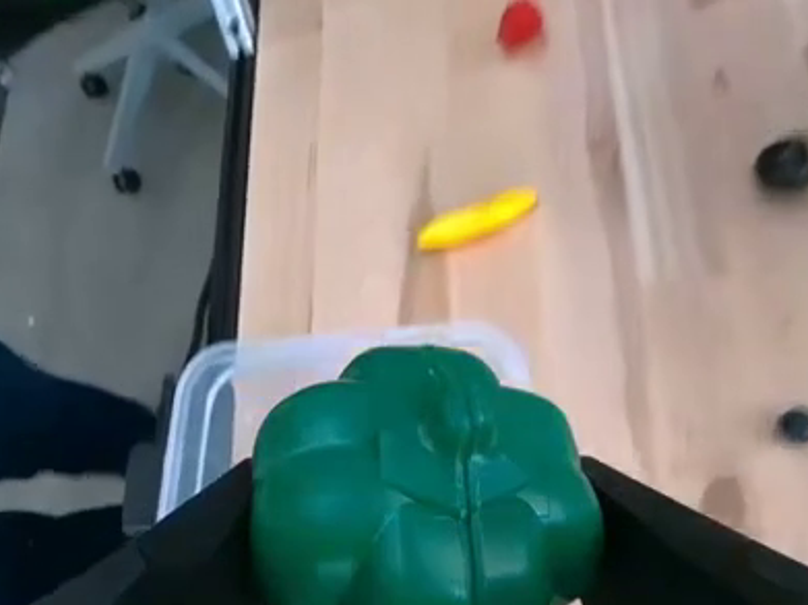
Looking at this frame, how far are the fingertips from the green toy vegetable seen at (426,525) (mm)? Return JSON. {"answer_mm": 33}
